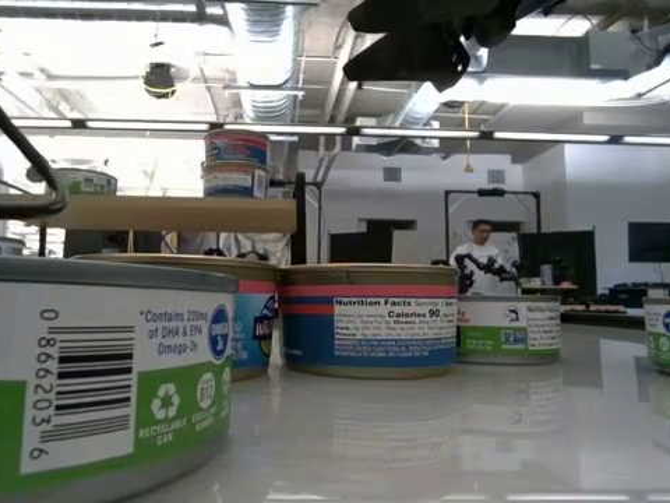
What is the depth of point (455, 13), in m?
0.25
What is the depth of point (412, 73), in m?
0.32
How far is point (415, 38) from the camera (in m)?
0.32
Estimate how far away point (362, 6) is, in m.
0.26
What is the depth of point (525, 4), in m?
0.27
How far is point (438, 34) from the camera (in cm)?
32.4
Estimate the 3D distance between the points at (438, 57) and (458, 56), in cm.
3.0
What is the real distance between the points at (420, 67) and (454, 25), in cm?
3.6
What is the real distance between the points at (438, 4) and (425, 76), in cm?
8.5
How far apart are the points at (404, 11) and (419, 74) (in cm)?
7.9
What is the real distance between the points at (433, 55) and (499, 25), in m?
0.04
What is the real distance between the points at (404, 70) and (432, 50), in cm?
2.6
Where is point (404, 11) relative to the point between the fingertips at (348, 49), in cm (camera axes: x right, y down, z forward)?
2.5, -0.3, -4.0
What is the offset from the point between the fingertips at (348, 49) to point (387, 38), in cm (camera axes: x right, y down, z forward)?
3.2, -2.2, 3.2
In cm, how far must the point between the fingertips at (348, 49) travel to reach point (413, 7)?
5.1
